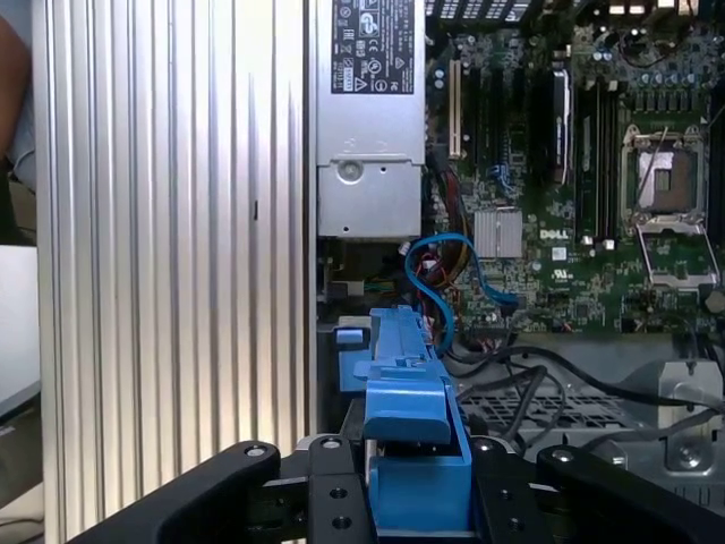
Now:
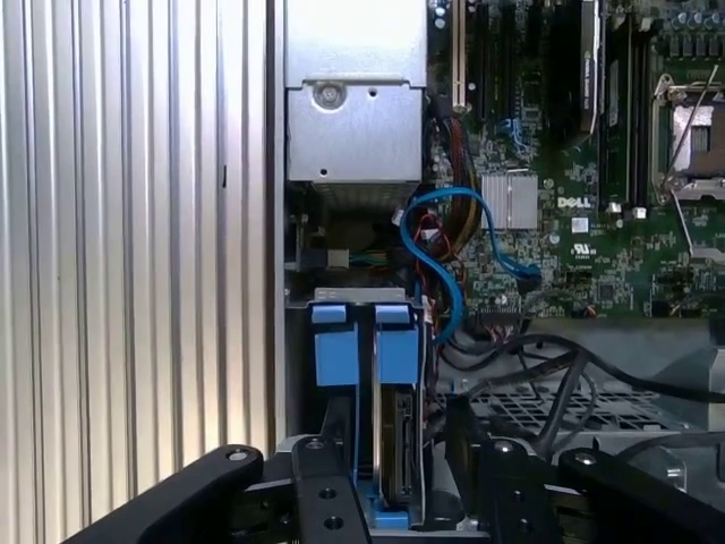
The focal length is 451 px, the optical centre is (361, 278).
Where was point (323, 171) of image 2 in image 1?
[345, 228]
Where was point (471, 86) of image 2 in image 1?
[466, 137]
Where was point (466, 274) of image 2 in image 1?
[461, 296]
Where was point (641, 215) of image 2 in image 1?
[610, 247]
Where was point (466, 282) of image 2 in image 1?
[461, 303]
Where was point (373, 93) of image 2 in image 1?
[383, 169]
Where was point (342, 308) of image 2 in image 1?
[360, 332]
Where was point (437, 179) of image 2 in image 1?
[437, 215]
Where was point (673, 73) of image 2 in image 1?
[639, 124]
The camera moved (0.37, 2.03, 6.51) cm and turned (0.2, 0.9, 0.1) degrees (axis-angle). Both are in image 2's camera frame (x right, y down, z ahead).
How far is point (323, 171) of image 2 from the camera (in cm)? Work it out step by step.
Same point in image 1: (345, 228)
Lens distortion: small
Without the rotation = (345, 228) rotated by (-0.2, -0.9, -0.1) degrees = (338, 230)
Parallax in y = 230 - 171 = 59 px
Pixels from centre = 230 - 278 = -48 px
Depth = (focal length * move down - pixels from centre * move ahead) / parallax = (451 * 2.03 - (-48) * 6.51) / 59 = (915.53 - (-312.48)) / 59 = 1228.01 / 59 = 20.8 cm
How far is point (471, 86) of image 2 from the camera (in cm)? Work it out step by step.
Same point in image 1: (466, 137)
Lens distortion: small
Without the rotation = (466, 137) rotated by (-0.2, -0.9, -0.1) degrees = (458, 139)
Parallax in y = 139 - 86 = 53 px
Pixels from centre = 139 - 278 = -139 px
Depth = (focal length * move down - pixels from centre * move ahead) / parallax = (451 * 2.03 - (-139) * 6.51) / 53 = (915.53 - (-904.89)) / 53 = 1820.42 / 53 = 34.3 cm
